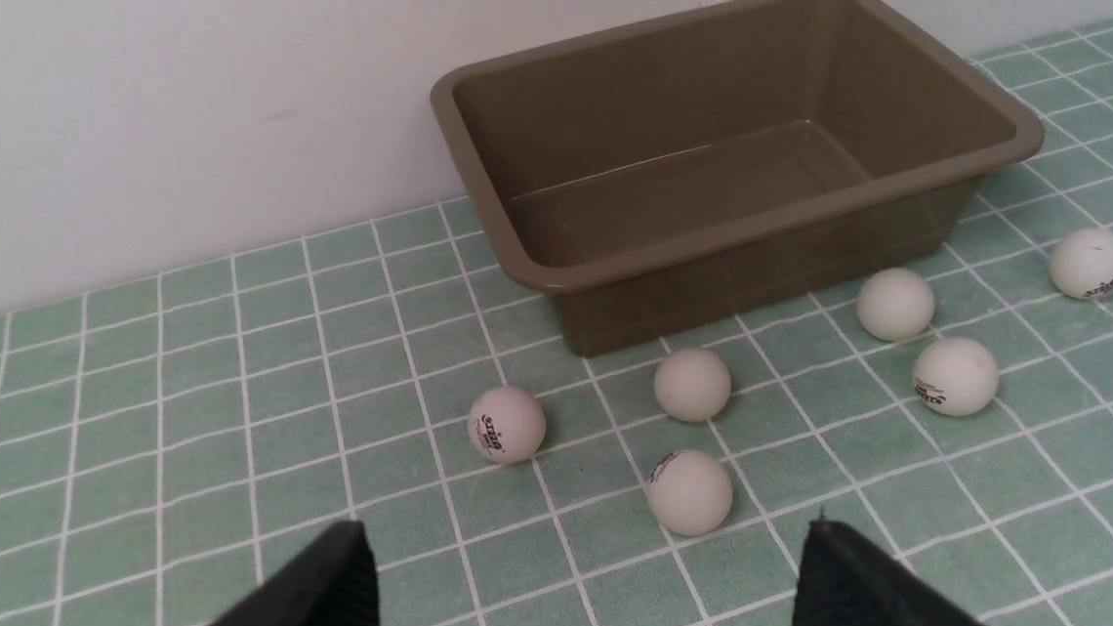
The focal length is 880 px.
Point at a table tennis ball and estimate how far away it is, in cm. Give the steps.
Location: (1091, 260)
Opposite edges: (1090, 229), (1090, 298)
Size in the image = 298 - 229 = 69 px
Physical size ≈ 3.9 cm
Depth = focal length · physical size / size in the image = 880 · 3.9 / 69 = 49.7 cm
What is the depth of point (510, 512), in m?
0.44
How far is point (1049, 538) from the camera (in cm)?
40.7
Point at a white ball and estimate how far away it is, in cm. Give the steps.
Location: (956, 364)
Opposite edges: (956, 337), (956, 415)
Size in the image = 415 - 337 = 78 px
Physical size ≈ 3.9 cm
Depth = focal length · physical size / size in the image = 880 · 3.9 / 78 = 44.0 cm
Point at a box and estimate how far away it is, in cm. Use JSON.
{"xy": [725, 154], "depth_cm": 63.5}
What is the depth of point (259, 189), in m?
0.58
